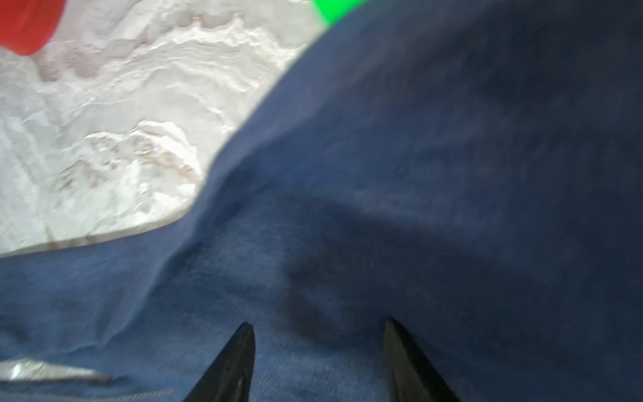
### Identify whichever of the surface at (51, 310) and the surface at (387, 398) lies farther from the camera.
surface at (51, 310)

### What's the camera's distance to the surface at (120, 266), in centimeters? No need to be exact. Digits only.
17

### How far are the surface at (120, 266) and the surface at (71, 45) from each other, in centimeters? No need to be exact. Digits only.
19

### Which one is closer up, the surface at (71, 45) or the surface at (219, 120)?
surface at (219, 120)

